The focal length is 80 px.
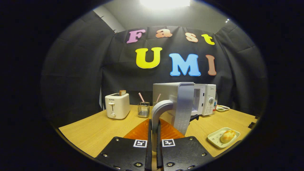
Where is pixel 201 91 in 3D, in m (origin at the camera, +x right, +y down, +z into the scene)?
(0.287, 0.019, 0.412)

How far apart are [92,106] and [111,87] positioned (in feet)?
1.159

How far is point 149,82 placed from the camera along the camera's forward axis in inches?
31.17

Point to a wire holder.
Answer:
(143, 109)

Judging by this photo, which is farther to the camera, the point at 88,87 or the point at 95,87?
the point at 95,87

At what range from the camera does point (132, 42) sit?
822 mm

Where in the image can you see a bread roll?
(227,135)

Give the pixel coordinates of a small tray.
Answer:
(222, 108)

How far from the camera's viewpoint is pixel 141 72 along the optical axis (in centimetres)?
79.5

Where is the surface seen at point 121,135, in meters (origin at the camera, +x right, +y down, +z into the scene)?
(-0.143, 0.237, 0.261)

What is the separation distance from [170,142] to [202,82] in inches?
33.17

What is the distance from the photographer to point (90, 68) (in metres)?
0.615

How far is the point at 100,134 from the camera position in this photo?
0.754ft

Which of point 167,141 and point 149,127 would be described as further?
point 149,127

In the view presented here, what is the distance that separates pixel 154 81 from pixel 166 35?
2.461 ft

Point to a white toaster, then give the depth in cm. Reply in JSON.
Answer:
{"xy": [117, 105], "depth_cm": 40.7}

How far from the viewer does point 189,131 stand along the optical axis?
282 mm

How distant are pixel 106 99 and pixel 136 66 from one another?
0.538m

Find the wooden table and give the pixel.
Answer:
[95, 132]

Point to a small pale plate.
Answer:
(213,138)

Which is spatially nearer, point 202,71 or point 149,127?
point 149,127

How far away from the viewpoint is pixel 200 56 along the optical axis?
0.713m

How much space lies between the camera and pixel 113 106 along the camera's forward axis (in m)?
0.402
